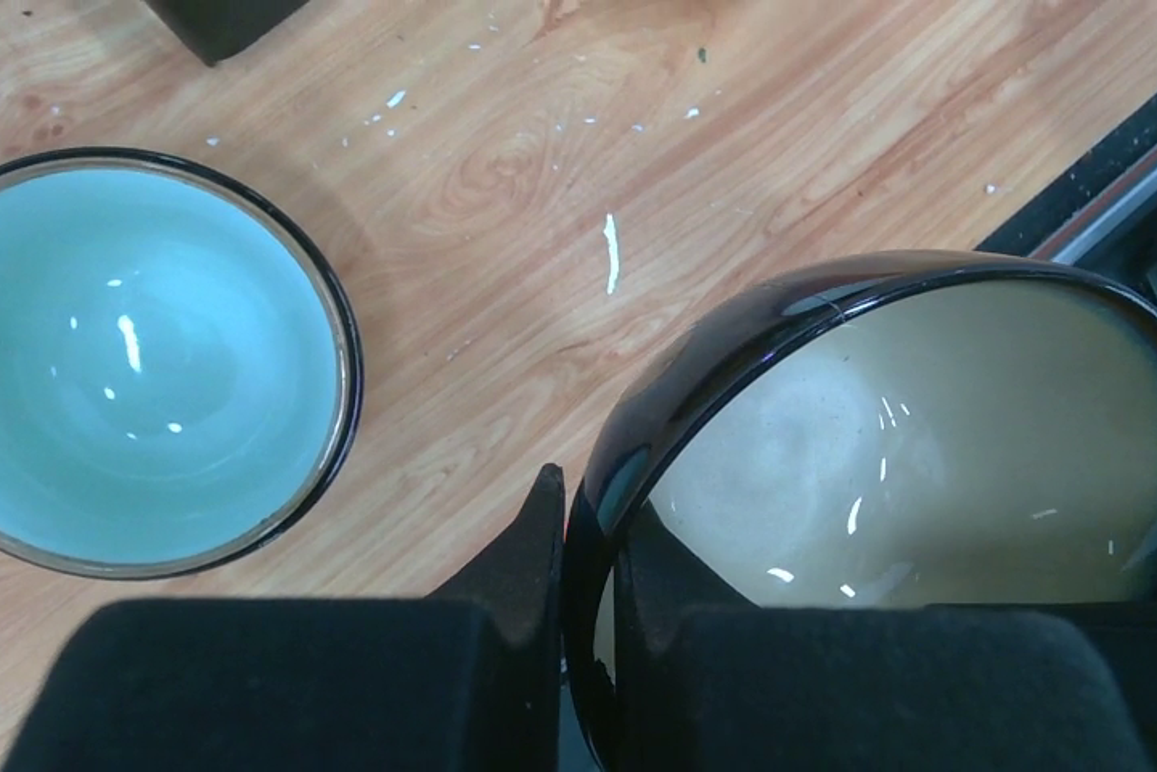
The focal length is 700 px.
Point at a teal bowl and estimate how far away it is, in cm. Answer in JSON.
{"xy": [130, 341], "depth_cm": 22.7}
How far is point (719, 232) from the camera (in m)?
0.315
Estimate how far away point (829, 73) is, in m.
0.318
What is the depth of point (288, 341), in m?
0.223
